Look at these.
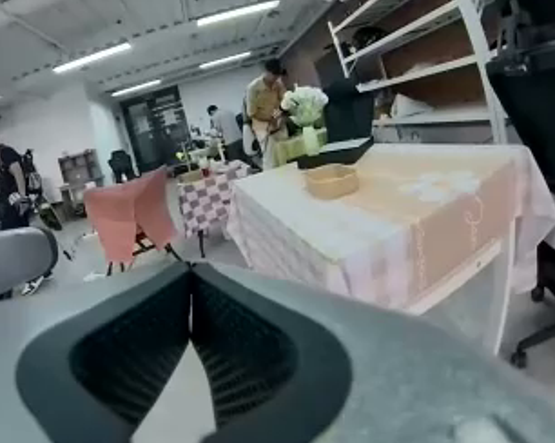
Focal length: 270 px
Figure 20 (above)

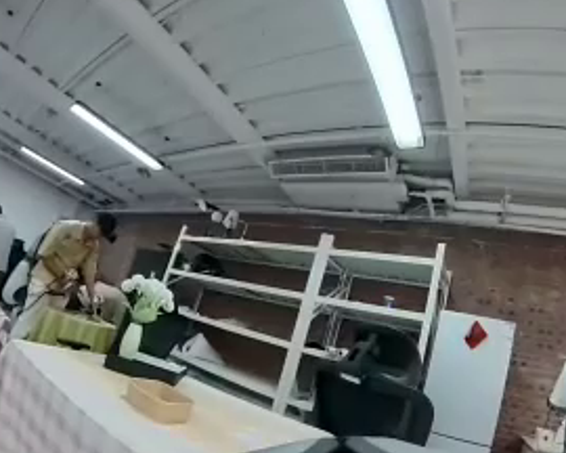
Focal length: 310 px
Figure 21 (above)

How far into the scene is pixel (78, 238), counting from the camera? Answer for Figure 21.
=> Pixel (78, 238) sits about 2.31 m away.
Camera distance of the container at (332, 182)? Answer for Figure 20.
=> I'd say 0.68 m.
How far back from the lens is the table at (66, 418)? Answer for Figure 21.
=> 0.51 m.
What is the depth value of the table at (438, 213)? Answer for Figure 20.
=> The table at (438, 213) sits about 0.50 m away.
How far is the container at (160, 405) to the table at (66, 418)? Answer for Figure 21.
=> 0.20 m or so.
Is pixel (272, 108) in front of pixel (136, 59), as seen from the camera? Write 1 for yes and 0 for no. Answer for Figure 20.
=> 1
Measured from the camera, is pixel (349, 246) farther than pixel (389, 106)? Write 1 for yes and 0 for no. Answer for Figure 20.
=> 0
